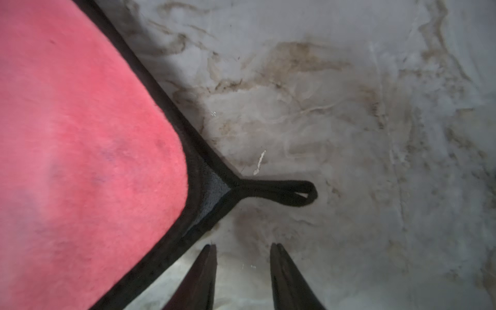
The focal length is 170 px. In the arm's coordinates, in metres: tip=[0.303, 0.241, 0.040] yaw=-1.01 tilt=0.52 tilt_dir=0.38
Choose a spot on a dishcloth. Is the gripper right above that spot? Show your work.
Dishcloth: at (80, 134)
Going straight down, the gripper lands at: (242, 235)
Offset right in the image ~ -0.091 m
Offset up in the image ~ 0.060 m
Image right, in the arm's axes = (cos(yaw), sin(yaw)) = (cos(-1.01), sin(-1.01)) = (0.532, -0.847)
Image up, in the arm's axes = (-sin(yaw), cos(yaw)) = (0.847, 0.532)
Move = offset right * image right + offset up * image up = -0.091 * (0.532, -0.847) + 0.060 * (0.847, 0.532) = (0.002, 0.109) m
Target = tip + move = (0.303, 0.241) + (0.002, 0.109) = (0.305, 0.350) m
Length of the move = sqrt(0.002**2 + 0.109**2) = 0.109 m
Lined up (within 0.02 m)? 0.109 >= 0.02, so no
